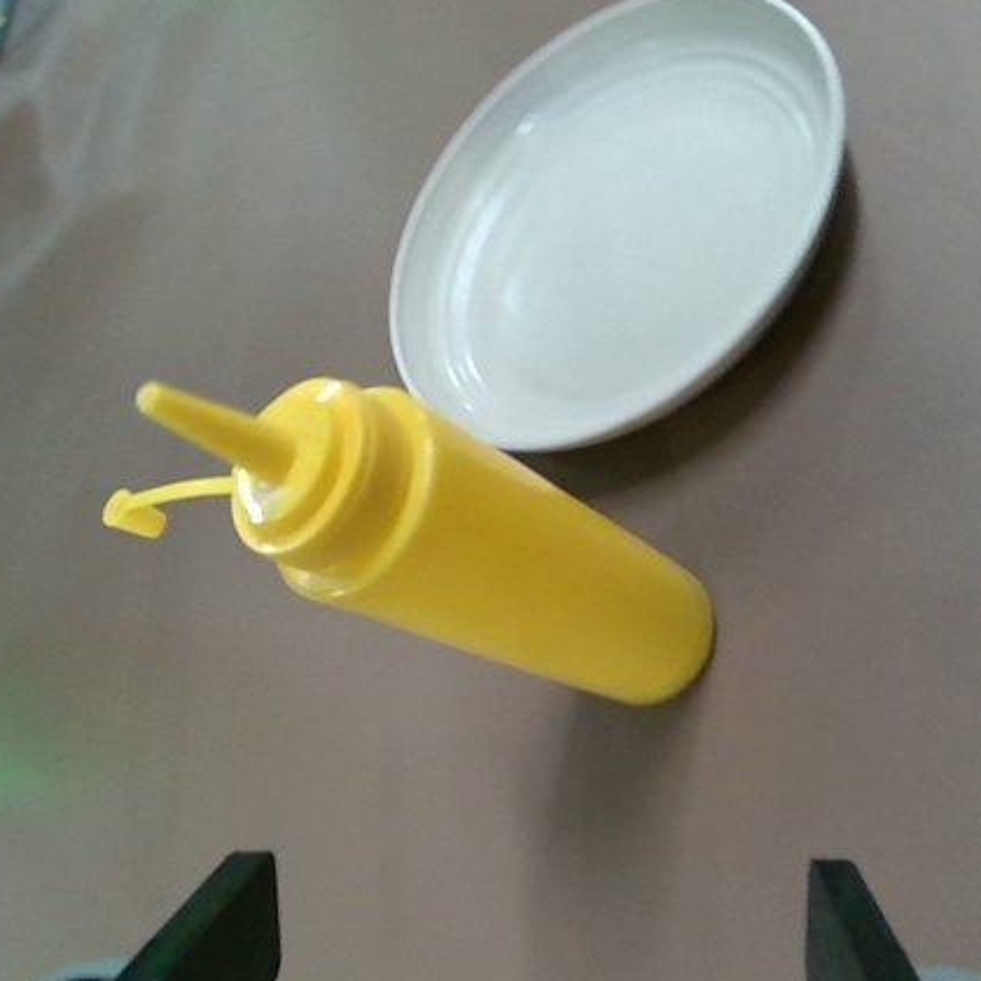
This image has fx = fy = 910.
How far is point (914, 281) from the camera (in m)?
0.287
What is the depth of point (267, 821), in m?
0.372
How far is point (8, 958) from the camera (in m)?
0.441
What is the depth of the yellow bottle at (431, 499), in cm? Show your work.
True size ≈ 4.6 cm
Edge pixels: (390, 623), (455, 429)
Size in pixels = √((455 − 390)² + (623 − 429)²) = 205 px
Distance from the camera = focal length × true size ÷ size in pixels = 910 × 4.6 ÷ 205 = 20.4 cm
